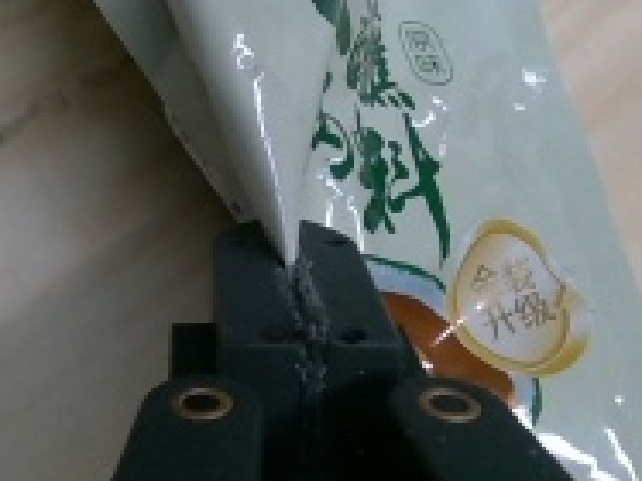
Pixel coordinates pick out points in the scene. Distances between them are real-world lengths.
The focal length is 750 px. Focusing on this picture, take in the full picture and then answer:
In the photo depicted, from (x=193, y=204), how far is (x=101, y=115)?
0.088 feet

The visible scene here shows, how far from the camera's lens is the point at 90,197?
14.1 cm

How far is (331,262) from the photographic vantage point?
0.320ft

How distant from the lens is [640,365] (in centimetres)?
17.5

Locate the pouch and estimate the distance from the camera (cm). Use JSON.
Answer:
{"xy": [362, 84], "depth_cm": 15.2}

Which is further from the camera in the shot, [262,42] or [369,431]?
[262,42]

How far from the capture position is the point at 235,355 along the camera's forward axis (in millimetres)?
79

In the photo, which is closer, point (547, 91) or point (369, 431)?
point (369, 431)

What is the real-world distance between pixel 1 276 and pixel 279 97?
0.210 feet

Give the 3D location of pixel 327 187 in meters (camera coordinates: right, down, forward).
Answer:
(0.001, -0.009, 0.127)

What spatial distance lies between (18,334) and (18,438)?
1.8 cm

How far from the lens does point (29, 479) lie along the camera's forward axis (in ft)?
0.387

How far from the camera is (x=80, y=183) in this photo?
0.465 feet

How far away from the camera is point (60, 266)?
0.134 meters

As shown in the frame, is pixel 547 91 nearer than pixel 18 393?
No

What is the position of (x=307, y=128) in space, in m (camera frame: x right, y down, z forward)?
(-0.002, -0.016, 0.108)

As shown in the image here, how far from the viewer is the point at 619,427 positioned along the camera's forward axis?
0.166m

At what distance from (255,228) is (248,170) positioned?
1.3 centimetres
